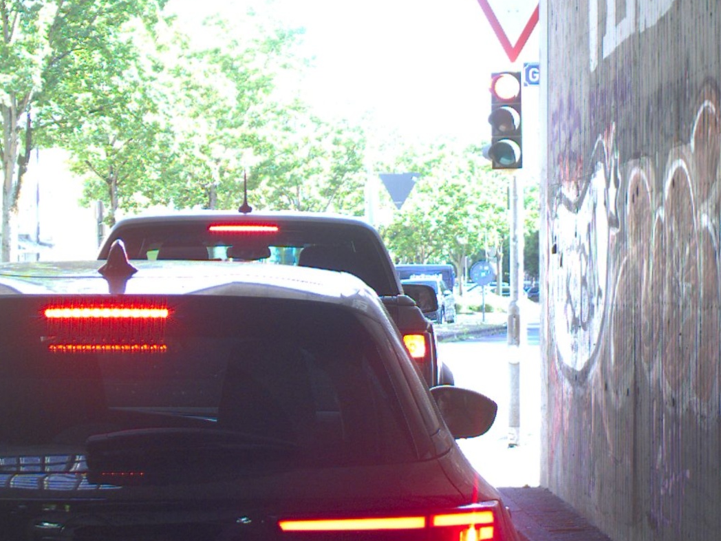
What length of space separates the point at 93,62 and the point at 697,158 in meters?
48.7

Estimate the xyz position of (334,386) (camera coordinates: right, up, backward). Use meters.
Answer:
(-0.05, -0.23, -4.75)

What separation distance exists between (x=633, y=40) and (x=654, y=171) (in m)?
1.10

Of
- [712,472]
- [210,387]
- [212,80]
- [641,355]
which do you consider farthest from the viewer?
[212,80]

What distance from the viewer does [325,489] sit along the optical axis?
4376 mm

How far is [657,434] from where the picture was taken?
1186cm

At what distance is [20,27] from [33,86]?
5278mm

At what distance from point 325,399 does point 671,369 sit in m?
7.05

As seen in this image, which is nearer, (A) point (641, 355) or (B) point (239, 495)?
(B) point (239, 495)

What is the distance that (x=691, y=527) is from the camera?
1090 centimetres

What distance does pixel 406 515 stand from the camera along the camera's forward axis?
14.5 ft

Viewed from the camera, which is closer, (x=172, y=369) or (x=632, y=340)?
(x=172, y=369)

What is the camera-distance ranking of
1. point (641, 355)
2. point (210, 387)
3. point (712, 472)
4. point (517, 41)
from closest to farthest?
point (210, 387) → point (712, 472) → point (641, 355) → point (517, 41)

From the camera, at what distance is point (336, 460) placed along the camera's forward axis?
453cm

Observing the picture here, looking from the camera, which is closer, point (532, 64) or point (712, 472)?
point (712, 472)

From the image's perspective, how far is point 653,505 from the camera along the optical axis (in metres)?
12.0

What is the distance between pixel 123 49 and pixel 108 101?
161 inches

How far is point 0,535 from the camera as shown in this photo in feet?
14.1

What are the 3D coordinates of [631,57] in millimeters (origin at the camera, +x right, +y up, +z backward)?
(1467, 1145, -12794)

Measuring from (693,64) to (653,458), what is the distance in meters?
2.21

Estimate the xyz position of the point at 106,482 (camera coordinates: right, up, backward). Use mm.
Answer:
(-476, -397, -4418)

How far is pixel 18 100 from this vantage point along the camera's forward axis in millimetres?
60064

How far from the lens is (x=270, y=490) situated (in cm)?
441
